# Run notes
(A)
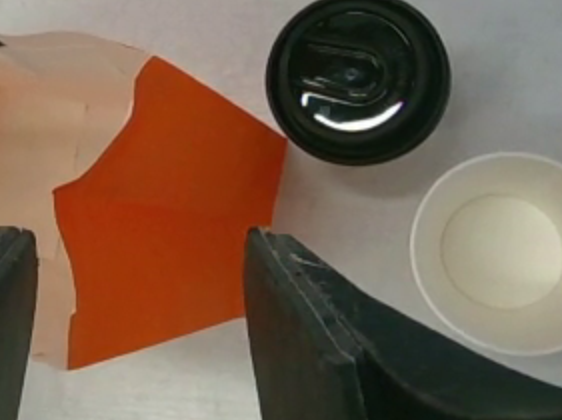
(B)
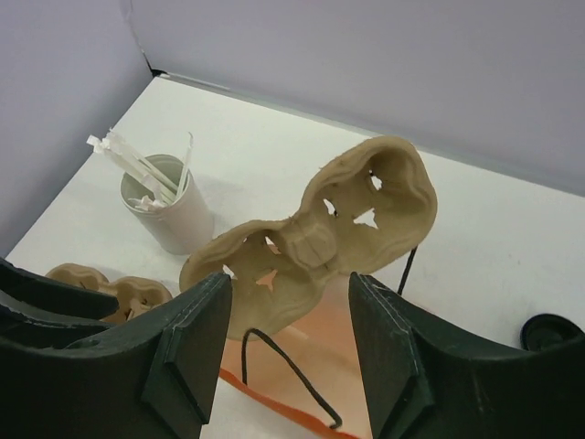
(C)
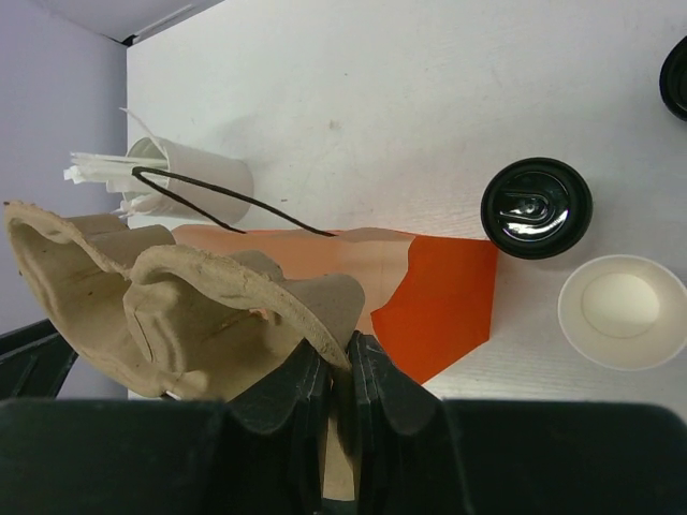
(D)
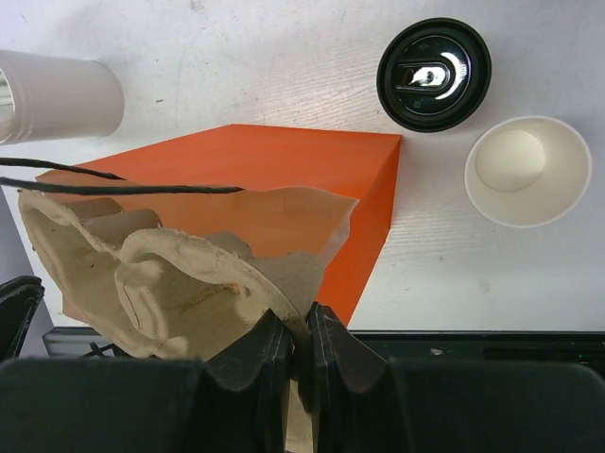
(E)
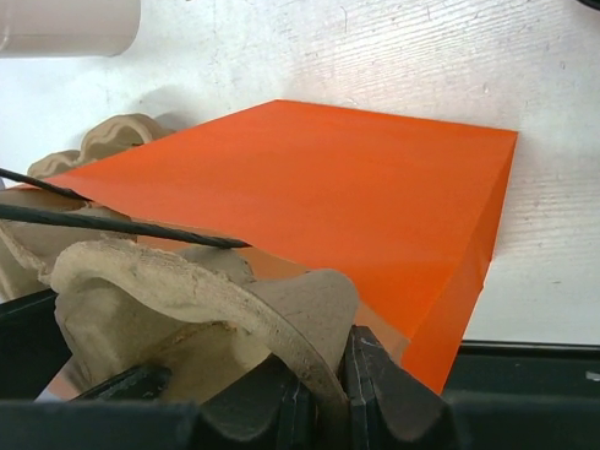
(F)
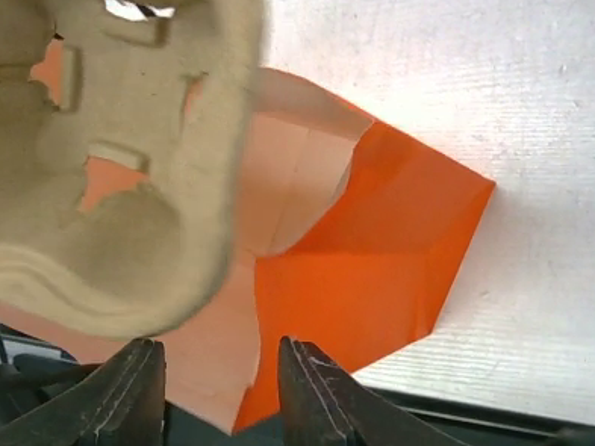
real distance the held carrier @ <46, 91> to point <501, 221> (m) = 0.313
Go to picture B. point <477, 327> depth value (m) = 0.546
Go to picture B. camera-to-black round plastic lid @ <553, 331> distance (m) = 0.513
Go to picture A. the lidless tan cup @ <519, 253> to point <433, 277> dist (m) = 0.064
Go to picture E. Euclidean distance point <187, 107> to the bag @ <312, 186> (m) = 0.282
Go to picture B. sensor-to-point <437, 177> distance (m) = 0.683
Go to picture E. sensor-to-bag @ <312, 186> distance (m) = 0.261
